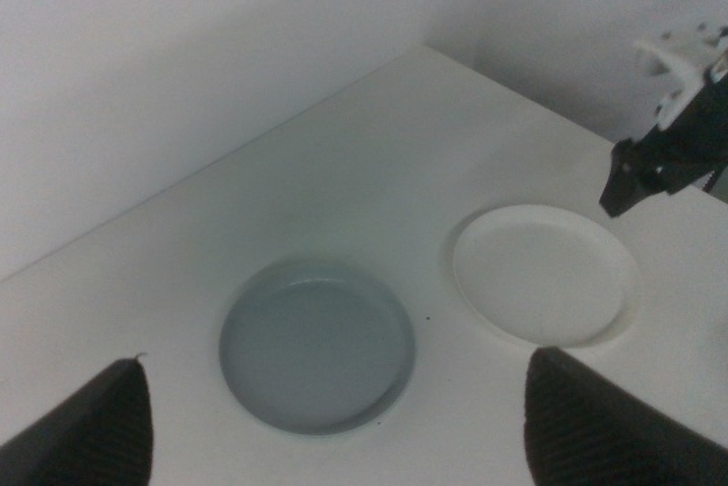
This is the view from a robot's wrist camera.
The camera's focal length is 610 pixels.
**Let me know the depth of the white bowl at pixel [544, 272]. In inches, please.**
Roughly 25 inches

**how far the white bowl at pixel [544, 272] from the grey bowl at pixel [317, 349]
In inches, please.**
Roughly 10 inches

**I'd like to know the width of the grey bowl at pixel [317, 349]. In inches, please.**
Roughly 7 inches

**From this vantage point, how far off is the grey bowl at pixel [317, 349]? In inches, please.**
Roughly 23 inches

